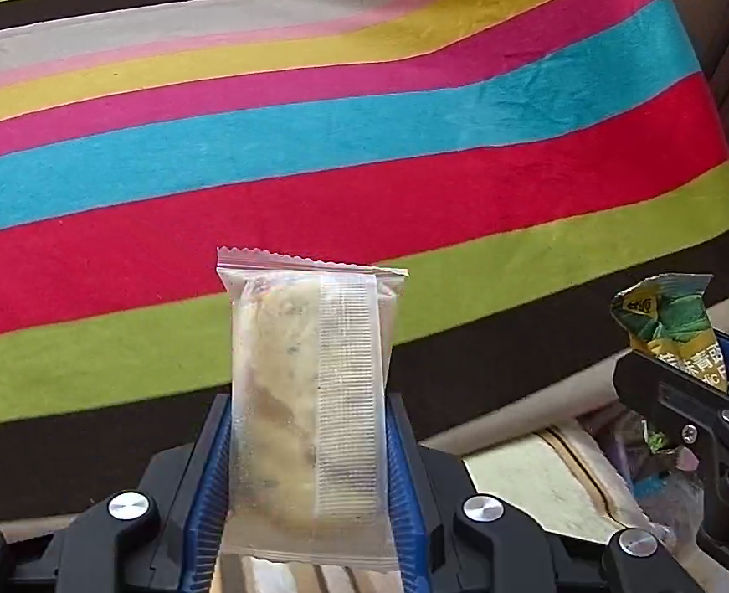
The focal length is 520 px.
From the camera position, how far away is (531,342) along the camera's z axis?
23.8 cm

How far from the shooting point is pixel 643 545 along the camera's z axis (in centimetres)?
6.6

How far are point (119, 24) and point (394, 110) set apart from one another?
24.1 cm

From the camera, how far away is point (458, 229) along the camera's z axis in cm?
27.2

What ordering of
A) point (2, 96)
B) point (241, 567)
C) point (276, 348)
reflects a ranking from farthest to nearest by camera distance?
point (2, 96)
point (241, 567)
point (276, 348)

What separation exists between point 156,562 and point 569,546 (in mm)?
66

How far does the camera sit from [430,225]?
270 mm

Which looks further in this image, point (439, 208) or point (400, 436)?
point (439, 208)

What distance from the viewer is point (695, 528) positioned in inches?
10.02

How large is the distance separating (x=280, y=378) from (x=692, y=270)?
0.978 feet

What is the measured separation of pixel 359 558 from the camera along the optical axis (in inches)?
4.13

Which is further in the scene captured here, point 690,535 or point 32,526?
point 690,535

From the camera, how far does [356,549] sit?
10.4 centimetres

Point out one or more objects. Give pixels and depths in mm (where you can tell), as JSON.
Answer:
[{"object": "clear pastry packet", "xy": [307, 397]}, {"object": "striped cloth", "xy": [144, 104], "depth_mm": 295}]

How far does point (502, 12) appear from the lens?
357mm

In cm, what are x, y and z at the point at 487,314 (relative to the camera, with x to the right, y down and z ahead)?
(5.9, 0.9, 24.4)

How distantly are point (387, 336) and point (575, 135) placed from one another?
0.29 meters

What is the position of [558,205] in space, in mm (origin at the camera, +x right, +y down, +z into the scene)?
(120, -54, 298)
